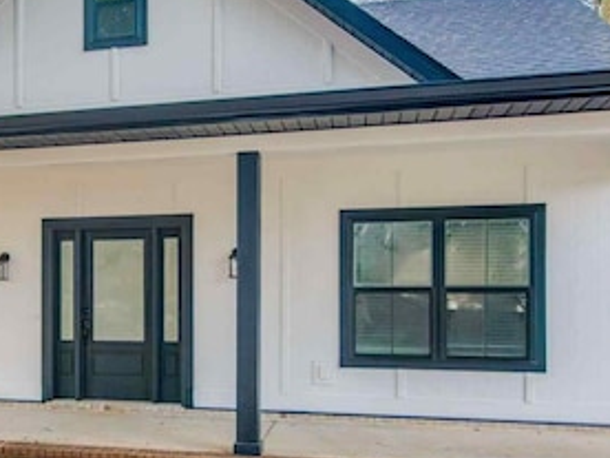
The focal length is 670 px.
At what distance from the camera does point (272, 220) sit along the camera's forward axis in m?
7.08

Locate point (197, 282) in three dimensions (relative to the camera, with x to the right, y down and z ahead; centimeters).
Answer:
(-116, 57, 706)

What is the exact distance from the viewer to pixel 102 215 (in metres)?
7.22

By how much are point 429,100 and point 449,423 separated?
3.36 metres

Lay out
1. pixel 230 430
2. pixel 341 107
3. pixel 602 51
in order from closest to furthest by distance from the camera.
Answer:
1. pixel 341 107
2. pixel 230 430
3. pixel 602 51

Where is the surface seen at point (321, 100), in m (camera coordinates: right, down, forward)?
(0.08, -0.88, 5.00)

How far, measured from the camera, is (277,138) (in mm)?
5525

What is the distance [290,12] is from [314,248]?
2281 millimetres

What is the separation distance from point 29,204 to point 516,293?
5.17 meters

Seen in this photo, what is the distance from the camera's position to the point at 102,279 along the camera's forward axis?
7.22 meters

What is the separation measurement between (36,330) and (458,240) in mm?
4566

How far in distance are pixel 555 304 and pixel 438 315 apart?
1.05 m

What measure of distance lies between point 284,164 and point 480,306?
7.81 feet

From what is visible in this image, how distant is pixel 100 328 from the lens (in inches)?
282

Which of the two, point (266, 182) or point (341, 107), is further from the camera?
point (266, 182)

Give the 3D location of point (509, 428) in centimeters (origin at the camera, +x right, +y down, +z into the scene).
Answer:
(190, 192, 668)

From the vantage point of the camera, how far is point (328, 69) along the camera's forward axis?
6.77m

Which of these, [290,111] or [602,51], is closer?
[290,111]

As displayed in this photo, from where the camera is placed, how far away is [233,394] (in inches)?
275

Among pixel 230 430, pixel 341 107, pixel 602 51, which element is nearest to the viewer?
pixel 341 107

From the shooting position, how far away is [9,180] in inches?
288

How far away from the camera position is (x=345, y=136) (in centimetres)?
554

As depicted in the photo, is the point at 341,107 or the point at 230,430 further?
the point at 230,430
